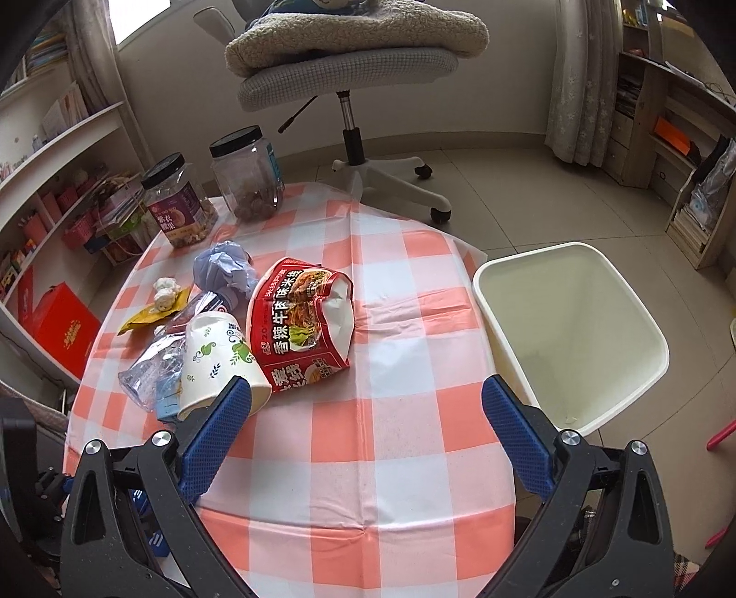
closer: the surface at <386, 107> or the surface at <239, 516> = surface at <239, 516>
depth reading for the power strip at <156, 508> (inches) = not in this picture
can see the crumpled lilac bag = yep
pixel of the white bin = <571, 331>
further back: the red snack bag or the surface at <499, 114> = surface at <499, 114>
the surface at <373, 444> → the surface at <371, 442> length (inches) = 0.1
